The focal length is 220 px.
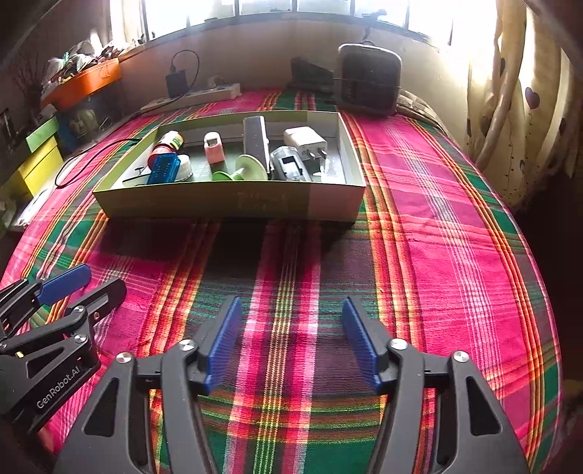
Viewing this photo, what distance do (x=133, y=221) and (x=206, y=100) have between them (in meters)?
0.381

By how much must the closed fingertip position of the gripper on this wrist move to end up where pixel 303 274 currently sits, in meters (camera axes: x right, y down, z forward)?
(0.007, -0.018, 0.010)

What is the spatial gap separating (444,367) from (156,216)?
21.9 cm

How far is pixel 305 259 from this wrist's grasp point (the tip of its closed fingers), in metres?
0.034

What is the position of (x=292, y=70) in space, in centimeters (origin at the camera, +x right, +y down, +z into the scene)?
(0.7, -42.7, 42.9)

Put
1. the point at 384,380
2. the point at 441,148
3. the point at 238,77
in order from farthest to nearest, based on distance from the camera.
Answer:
the point at 238,77, the point at 441,148, the point at 384,380

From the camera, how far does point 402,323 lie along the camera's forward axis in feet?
0.382

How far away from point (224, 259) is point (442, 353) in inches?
6.10

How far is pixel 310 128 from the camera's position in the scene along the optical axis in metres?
0.244

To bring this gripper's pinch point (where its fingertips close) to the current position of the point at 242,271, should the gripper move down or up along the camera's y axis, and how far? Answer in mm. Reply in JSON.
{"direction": "up", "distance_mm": 19}

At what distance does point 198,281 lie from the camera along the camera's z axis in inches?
5.36

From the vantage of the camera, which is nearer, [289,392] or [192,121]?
[289,392]

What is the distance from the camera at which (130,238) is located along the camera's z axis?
16.0 cm

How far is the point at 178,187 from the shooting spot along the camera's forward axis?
145mm

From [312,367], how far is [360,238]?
95 millimetres

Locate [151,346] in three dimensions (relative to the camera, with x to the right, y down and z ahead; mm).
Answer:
(-84, 61, 107)

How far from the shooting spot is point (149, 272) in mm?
140

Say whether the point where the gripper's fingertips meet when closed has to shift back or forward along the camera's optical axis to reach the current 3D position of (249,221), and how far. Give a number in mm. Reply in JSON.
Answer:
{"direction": "forward", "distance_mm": 38}

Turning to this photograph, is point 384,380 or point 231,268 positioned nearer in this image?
point 384,380

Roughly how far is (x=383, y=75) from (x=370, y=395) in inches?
16.46

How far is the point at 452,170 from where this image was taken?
0.759 ft

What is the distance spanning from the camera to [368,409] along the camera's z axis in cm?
8.8

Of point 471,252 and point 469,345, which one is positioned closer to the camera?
point 469,345

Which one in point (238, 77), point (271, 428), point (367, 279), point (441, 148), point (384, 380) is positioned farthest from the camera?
point (238, 77)

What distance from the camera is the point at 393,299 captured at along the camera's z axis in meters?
0.126

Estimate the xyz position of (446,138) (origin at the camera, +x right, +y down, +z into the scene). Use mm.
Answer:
(294, -200, 311)

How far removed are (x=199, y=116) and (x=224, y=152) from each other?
0.177 m
